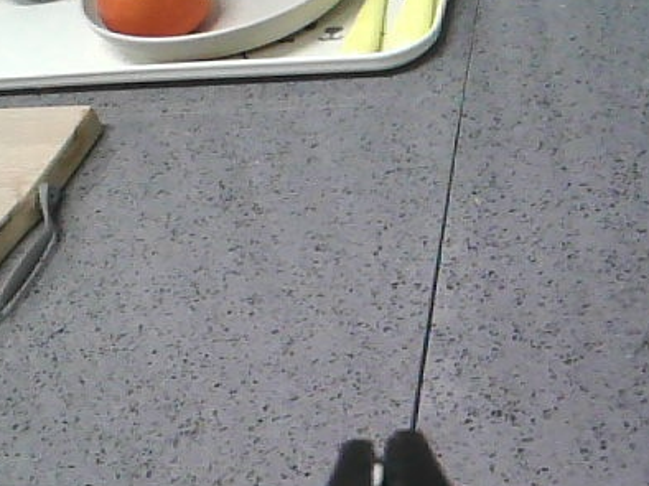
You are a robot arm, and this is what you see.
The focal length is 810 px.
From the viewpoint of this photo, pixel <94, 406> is 335 mm away.
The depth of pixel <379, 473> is 98 mm.
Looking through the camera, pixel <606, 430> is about 272 mm away.
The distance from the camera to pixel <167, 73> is 503 mm.
